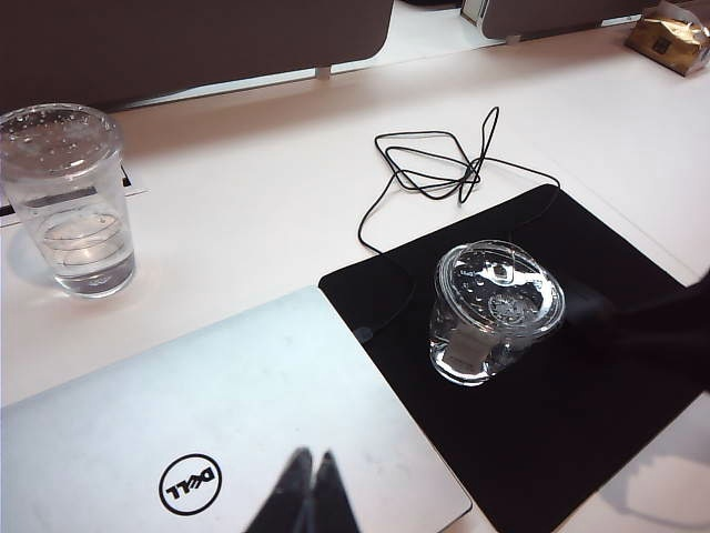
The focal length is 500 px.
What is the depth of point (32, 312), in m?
0.433
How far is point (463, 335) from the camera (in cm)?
38.0
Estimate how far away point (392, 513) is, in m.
0.352
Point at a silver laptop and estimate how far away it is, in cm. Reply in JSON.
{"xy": [109, 450], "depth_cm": 35.0}
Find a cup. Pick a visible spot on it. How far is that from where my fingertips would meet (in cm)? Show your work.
Where the fingertips would meet: pixel (315, 470), depth ~ 9.5 cm
Cup: pixel (60, 149), depth ~ 35.9 cm
Ahead = object depth - fingertip depth = 35.9 - 9.5 = 26.4 cm
Right of the fingertips ~ -20.7 cm
Down from the fingertips ~ -12.2 cm
Distance = sqrt(ahead**2 + right**2 + down**2) = sqrt(26.4**2 + (-20.7)**2 + (-12.2)**2) = 35.7 cm
